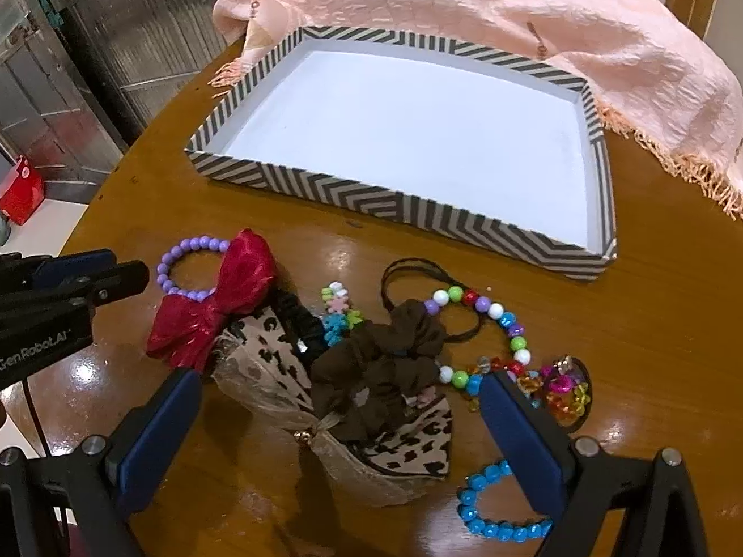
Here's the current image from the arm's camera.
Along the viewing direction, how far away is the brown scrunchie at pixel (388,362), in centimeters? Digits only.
16.5
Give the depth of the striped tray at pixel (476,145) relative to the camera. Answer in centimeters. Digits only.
26.1
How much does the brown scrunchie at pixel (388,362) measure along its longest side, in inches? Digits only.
2.7
